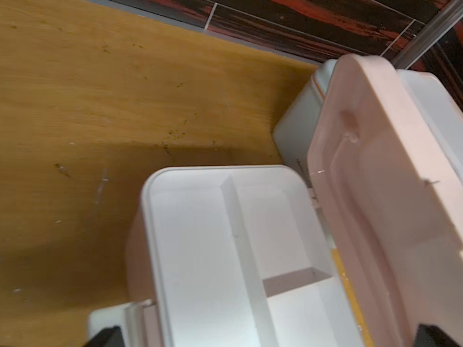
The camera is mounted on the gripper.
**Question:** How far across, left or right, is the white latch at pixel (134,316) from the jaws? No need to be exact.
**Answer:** 3 in left

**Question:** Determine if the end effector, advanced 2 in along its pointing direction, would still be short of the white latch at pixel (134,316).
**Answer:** yes

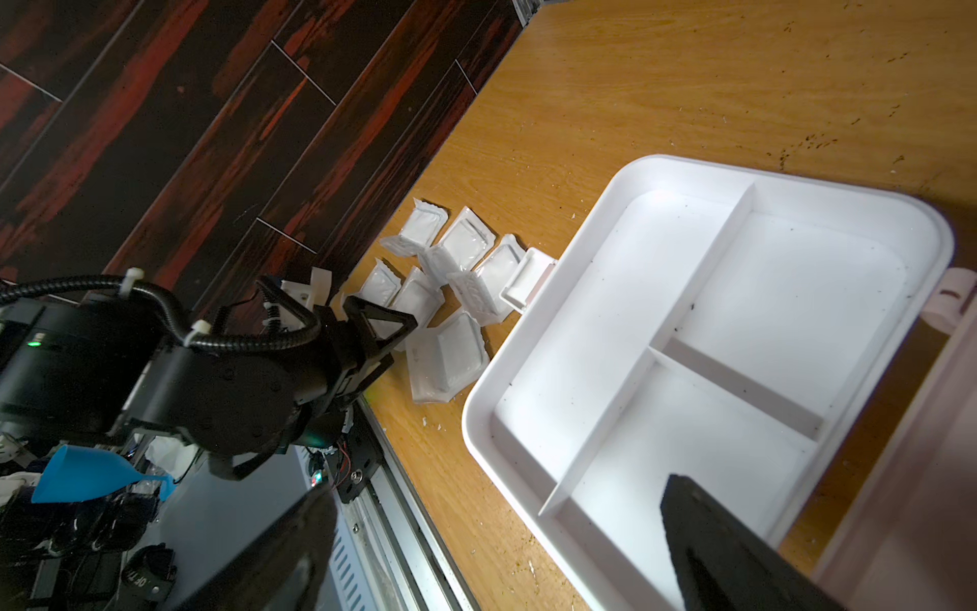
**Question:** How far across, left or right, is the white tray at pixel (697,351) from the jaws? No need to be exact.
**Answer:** 4 in right

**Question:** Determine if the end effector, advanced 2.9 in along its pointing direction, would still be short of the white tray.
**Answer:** yes

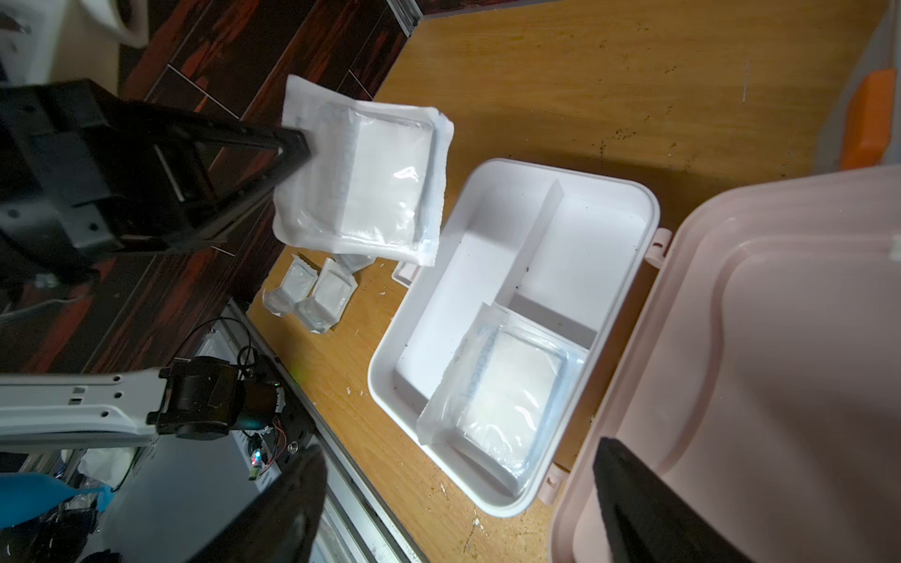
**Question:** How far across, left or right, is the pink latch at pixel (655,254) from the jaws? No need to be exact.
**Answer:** 5 in right

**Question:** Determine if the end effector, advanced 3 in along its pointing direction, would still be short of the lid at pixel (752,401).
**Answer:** no

